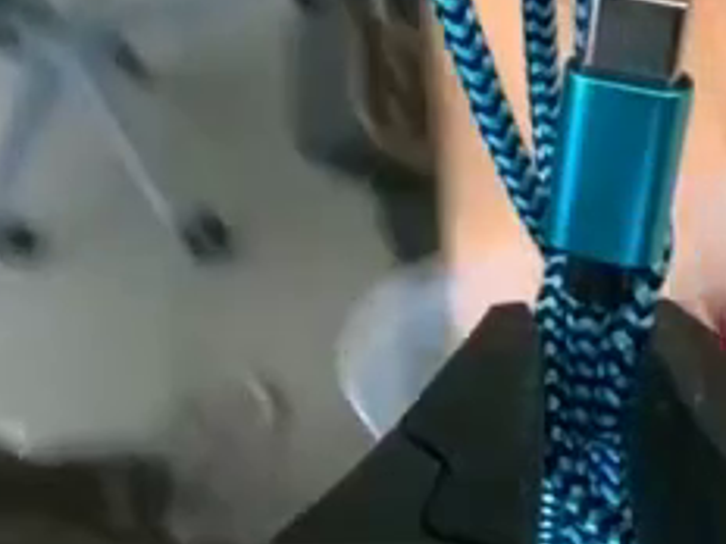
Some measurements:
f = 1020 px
1. Check whether the distance from the camera to the point at 208,129 is below 100 cm. Return a boolean.
false
2. Camera distance of the point at 101,504? Measure in cm.
109.5 cm
3. For my depth test, please say which of the point at 711,257 and the point at 186,223 is the farther object.
the point at 186,223
4. Which is the more faraway one, the point at 624,445 or the point at 317,239?
the point at 317,239
